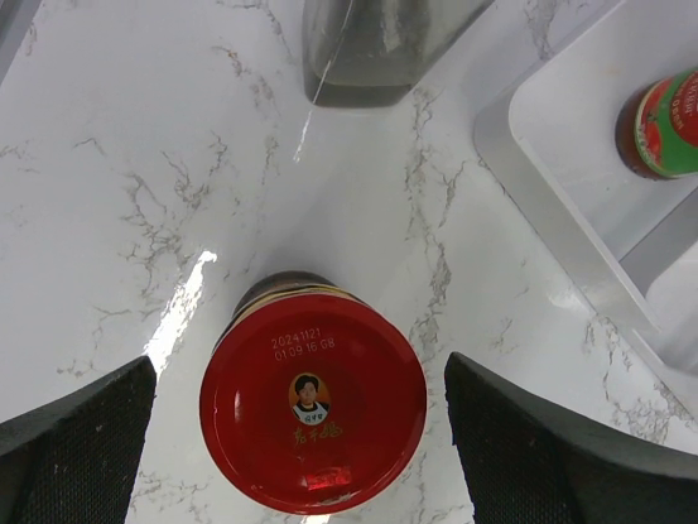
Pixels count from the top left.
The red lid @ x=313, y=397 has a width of 64 mm.
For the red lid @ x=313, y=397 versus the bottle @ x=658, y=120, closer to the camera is the red lid.
